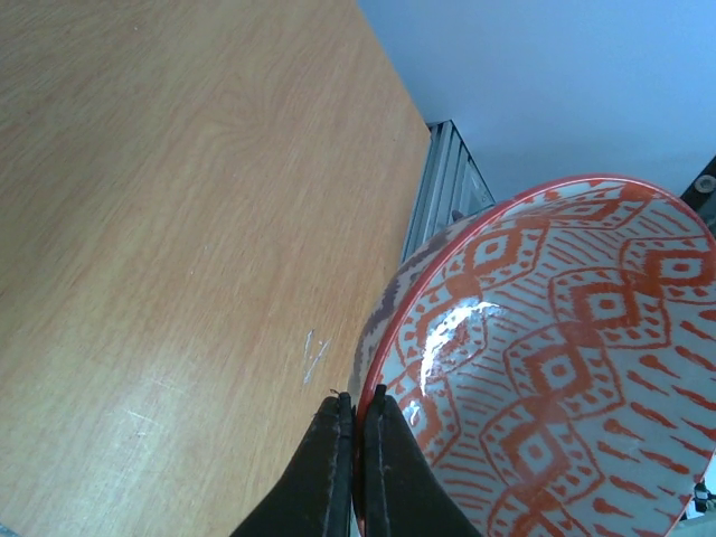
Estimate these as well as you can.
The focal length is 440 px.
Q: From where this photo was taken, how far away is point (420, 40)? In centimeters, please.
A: Looks like 54.0 cm.
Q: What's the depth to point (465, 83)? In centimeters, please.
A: About 57.6 cm.
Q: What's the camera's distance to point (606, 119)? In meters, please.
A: Maybe 0.571 m.
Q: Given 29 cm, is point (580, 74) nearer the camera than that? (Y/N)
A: N
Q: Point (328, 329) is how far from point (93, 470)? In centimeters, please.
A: Somewhere around 18.9 cm.
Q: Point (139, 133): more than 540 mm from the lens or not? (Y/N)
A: N
